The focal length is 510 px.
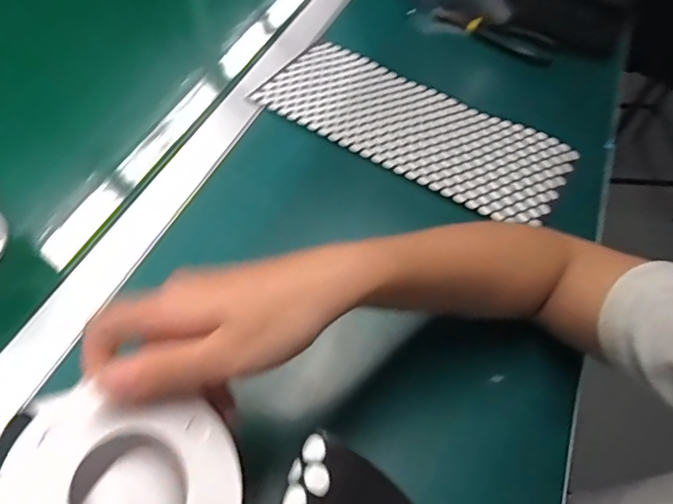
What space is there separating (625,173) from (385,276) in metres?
1.408

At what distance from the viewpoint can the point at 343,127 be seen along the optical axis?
51.6 centimetres

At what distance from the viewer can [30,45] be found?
1.259 m

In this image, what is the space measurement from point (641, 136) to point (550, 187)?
1069 millimetres

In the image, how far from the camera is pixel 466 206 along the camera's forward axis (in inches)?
18.49

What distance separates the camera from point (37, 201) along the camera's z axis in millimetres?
1504

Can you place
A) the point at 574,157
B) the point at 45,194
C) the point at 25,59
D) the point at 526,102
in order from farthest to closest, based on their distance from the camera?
the point at 45,194
the point at 25,59
the point at 526,102
the point at 574,157

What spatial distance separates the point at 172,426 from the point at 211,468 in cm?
2.5

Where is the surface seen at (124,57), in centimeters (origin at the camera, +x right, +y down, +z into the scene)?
(-54.6, -49.9, 131.8)

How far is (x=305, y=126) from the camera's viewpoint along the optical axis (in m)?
0.516

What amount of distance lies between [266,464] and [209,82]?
4.073 ft

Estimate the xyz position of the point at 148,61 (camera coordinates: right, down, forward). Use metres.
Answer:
(-0.488, -0.495, 1.334)

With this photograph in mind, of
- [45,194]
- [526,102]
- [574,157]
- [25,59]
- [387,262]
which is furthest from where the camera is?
[45,194]

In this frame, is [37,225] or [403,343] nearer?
[403,343]

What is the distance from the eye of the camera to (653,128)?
132.7 centimetres

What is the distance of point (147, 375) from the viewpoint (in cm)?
20.6

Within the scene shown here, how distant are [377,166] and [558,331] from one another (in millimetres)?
226

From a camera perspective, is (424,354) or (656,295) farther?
(424,354)

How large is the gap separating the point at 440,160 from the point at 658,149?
116.9 centimetres

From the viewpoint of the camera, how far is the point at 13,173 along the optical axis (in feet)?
4.721

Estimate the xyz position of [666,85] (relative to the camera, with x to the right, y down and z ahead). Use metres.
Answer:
(0.761, -0.386, 1.184)

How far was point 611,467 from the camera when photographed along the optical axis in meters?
0.397

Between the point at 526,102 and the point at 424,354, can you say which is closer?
the point at 424,354
